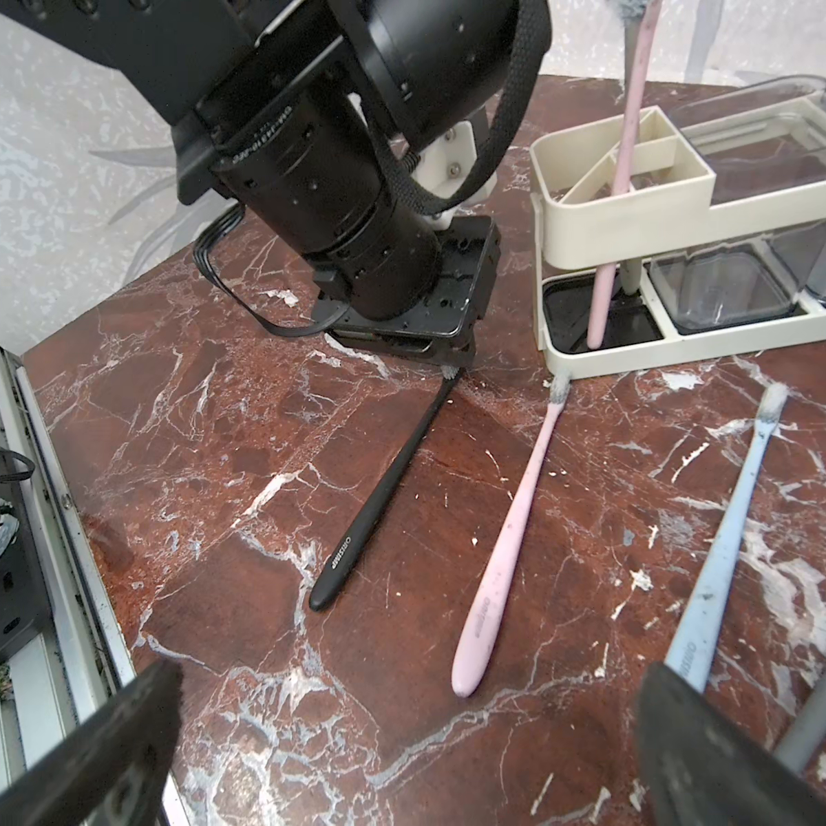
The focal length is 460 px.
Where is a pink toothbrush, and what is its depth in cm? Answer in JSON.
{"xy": [490, 597], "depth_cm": 22.8}
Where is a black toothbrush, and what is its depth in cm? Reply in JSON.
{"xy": [352, 543], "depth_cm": 26.5}
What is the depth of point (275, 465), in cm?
32.5
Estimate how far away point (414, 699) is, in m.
0.217
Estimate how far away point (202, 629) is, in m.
0.265
